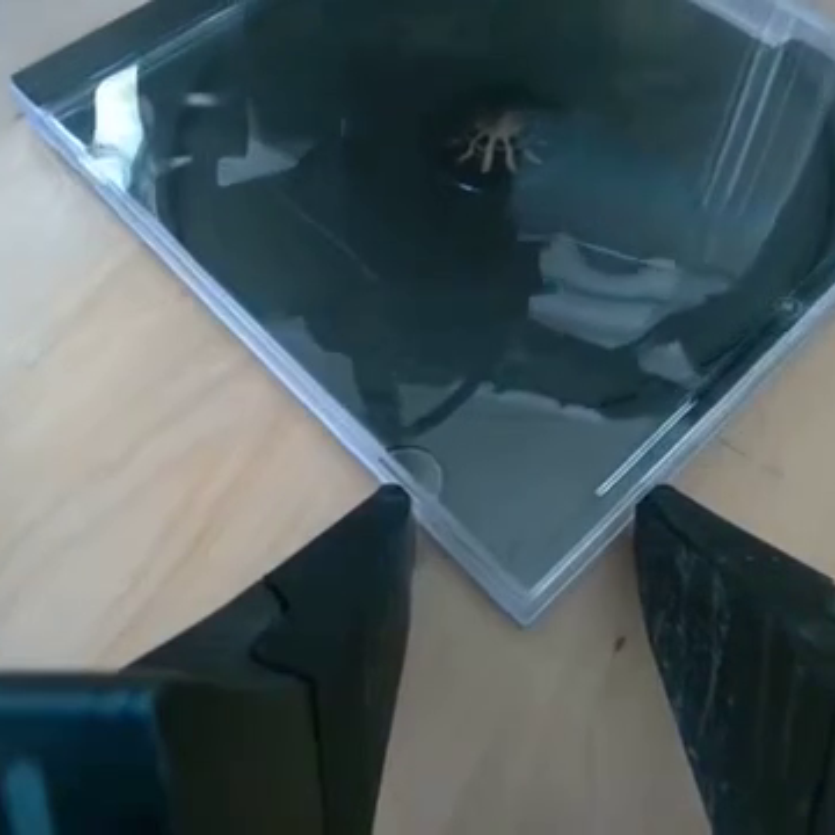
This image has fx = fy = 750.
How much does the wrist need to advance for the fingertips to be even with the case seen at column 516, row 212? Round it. approx. 2 inches
